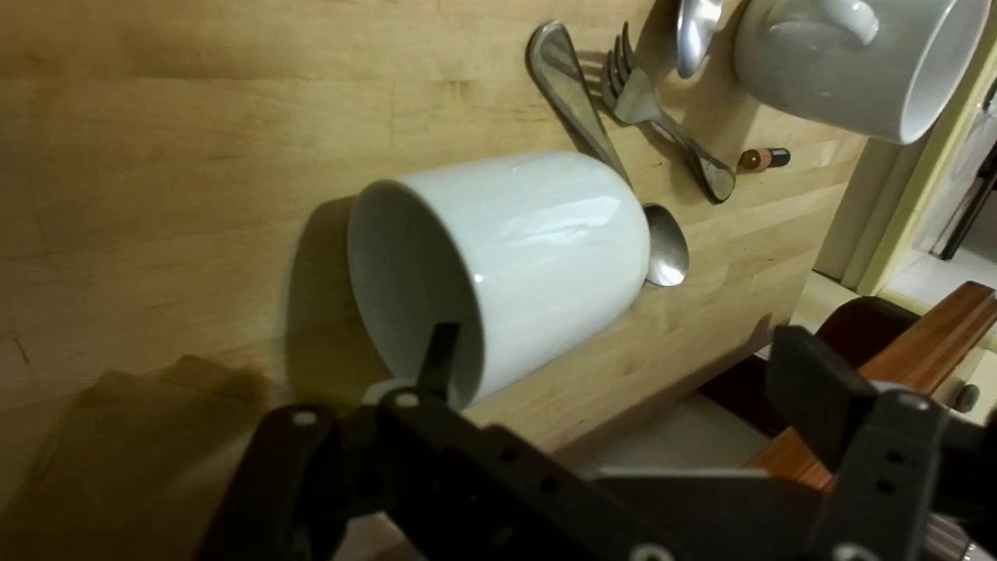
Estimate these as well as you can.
Can you tell how far the fork is from the camera? Measure in centimeters. Answer: ~27.9 cm
Work out how long the white cup seen at (496, 244) is. Measure in centimeters. Answer: ~11.3 cm
I'm about to grab the white cup seen at (496, 244). How wide is it? Measure in centimeters. Answer: ~7.2 cm
